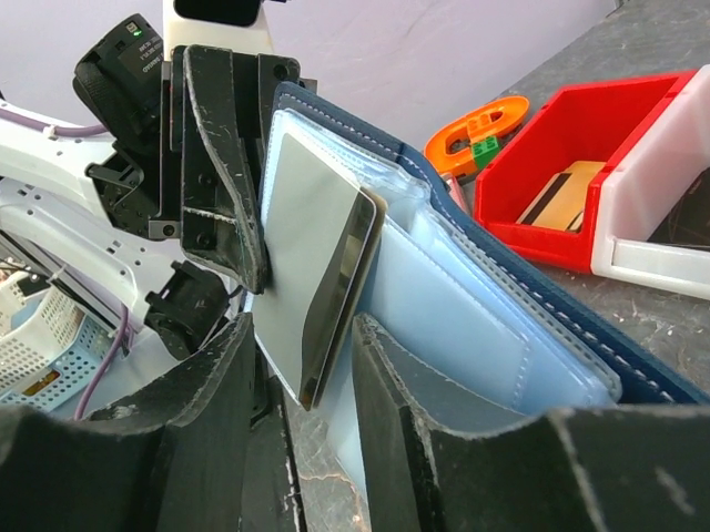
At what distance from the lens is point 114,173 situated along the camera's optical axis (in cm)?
33.8

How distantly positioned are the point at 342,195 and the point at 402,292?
0.034m

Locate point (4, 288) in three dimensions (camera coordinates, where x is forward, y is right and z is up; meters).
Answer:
(0.966, -0.760, -0.050)

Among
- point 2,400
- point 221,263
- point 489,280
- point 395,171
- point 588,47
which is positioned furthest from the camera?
point 2,400

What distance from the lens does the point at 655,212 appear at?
38.7 cm

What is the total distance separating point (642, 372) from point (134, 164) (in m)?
0.324

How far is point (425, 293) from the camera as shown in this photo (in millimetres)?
127

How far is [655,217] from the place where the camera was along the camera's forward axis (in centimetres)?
38.9

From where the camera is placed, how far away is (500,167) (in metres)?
0.462

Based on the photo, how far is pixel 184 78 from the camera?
0.215 m

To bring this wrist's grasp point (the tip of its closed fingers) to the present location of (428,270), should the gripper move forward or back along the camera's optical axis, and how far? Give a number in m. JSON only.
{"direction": "back", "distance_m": 0.023}

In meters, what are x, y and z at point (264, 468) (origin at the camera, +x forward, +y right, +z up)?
(0.443, -0.085, -0.191)

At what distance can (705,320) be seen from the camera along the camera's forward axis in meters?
0.335

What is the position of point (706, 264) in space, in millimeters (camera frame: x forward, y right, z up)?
(316, 215, 1)

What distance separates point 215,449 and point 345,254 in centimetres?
7.8

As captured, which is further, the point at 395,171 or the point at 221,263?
the point at 221,263

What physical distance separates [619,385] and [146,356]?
2.569ft

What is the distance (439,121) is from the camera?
32.05 inches

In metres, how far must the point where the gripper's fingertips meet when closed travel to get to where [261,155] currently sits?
0.094

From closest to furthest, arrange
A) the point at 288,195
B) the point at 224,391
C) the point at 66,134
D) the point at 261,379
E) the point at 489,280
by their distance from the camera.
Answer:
the point at 224,391, the point at 489,280, the point at 288,195, the point at 66,134, the point at 261,379

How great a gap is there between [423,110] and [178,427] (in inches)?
31.49

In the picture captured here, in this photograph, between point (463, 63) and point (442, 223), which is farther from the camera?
point (463, 63)

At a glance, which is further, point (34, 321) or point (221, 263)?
point (34, 321)

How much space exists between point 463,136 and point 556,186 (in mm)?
216

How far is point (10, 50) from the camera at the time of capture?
1.983 ft

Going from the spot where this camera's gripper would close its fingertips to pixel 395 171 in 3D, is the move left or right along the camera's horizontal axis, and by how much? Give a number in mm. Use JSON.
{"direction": "right", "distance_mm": 28}

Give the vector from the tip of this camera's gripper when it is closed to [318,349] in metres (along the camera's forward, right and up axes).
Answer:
(0.013, 0.004, -0.011)
